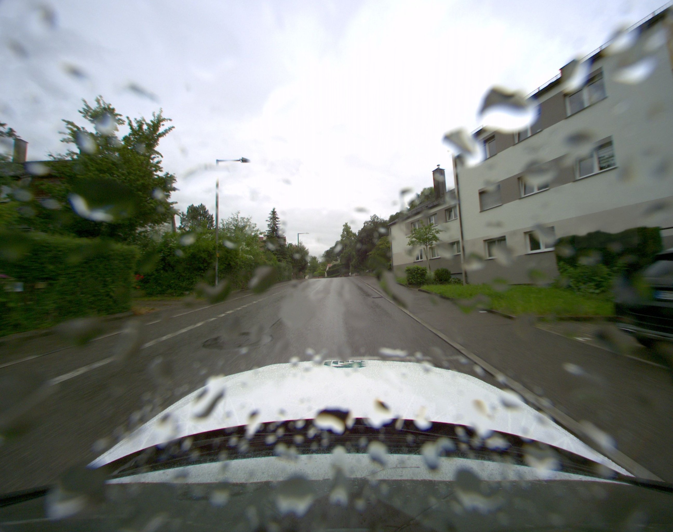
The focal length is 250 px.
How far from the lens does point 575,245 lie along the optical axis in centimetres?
882

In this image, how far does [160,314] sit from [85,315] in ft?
6.46

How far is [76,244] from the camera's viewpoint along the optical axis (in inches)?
262

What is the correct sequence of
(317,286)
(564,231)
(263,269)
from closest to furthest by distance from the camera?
(564,231) → (317,286) → (263,269)

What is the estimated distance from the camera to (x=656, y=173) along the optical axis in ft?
27.8

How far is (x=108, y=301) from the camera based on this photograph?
7.55 meters

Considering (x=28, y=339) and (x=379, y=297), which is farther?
(x=379, y=297)

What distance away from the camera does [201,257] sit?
13580 millimetres

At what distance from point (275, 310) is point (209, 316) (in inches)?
84.5

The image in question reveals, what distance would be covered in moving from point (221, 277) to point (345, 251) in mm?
59325

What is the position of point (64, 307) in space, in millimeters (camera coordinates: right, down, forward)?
(-7058, 1095, 6432)

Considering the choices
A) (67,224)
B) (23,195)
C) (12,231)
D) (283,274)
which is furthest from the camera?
(283,274)

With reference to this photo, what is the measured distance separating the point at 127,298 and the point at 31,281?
8.59ft

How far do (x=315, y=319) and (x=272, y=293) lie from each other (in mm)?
9318

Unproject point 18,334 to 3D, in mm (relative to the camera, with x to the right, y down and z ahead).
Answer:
(-6989, 1503, 5451)

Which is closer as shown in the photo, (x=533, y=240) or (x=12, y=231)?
(x=12, y=231)

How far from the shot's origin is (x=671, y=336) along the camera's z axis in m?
3.14

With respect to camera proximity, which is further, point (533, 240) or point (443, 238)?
point (443, 238)

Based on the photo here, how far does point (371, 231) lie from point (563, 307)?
3487 cm

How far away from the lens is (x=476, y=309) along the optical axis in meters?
7.48

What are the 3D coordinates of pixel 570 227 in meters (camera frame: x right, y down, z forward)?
(9.65, -1.54, 10.59)

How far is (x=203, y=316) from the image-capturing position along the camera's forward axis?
8500mm

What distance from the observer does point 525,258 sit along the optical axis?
39.9ft
